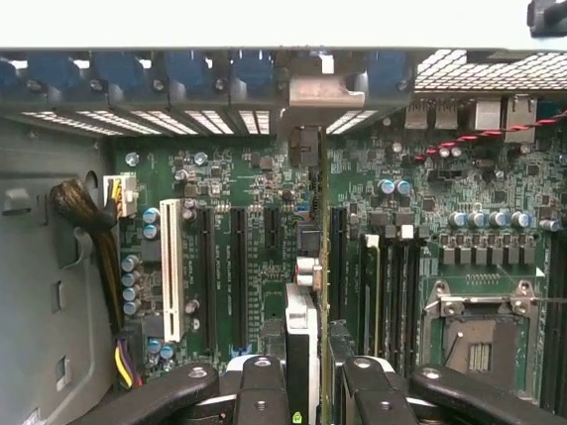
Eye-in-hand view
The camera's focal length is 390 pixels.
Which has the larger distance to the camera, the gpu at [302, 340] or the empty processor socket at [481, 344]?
The empty processor socket
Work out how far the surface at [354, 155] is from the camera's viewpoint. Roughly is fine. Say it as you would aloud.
Ten inches
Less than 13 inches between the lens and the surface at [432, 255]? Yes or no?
Yes
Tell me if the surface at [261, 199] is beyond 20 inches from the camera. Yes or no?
No
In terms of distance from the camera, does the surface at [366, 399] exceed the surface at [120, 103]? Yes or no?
No
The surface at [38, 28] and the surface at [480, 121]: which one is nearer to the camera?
The surface at [38, 28]
